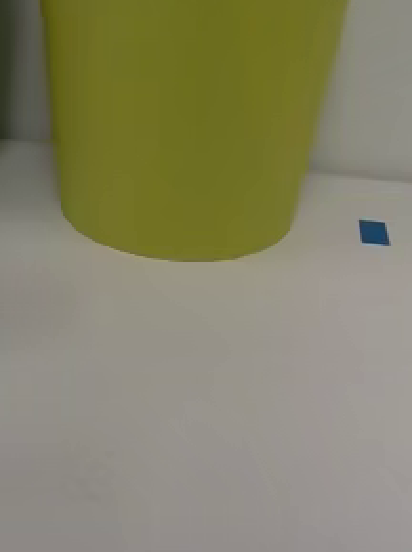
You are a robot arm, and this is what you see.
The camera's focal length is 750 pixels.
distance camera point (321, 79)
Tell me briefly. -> It's 0.436 meters away.
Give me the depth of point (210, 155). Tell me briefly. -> Roughly 0.415 meters from the viewpoint.
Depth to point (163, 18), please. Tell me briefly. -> Roughly 0.370 meters.
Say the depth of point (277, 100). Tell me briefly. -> It's roughly 0.411 meters from the lens.
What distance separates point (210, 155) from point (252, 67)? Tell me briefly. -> I'd say 0.053 meters.
